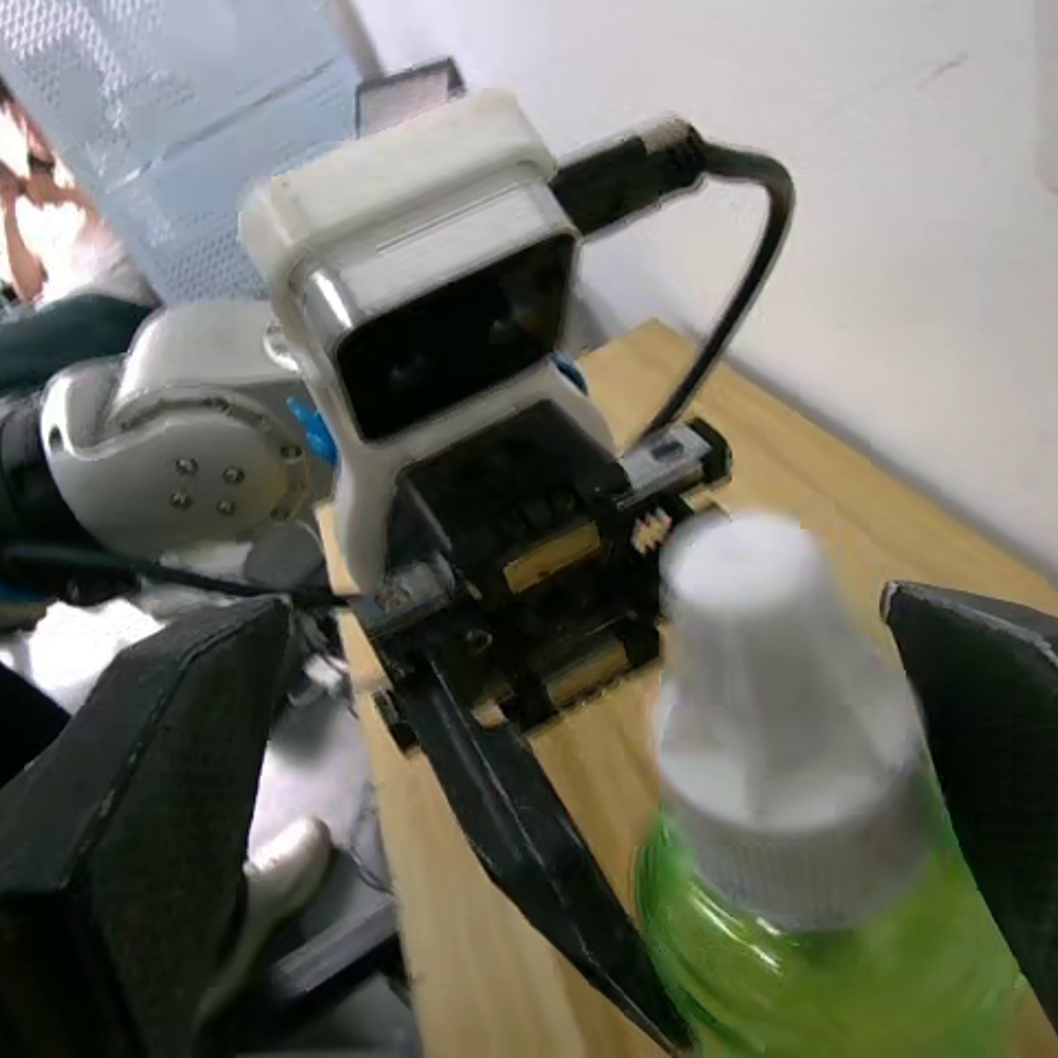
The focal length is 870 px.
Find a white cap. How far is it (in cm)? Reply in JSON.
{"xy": [790, 743], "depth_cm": 8.2}
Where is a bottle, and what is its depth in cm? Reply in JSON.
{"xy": [818, 924], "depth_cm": 9.1}
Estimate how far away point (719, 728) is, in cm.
8.4
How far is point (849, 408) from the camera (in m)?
0.489
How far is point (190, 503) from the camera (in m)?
0.242
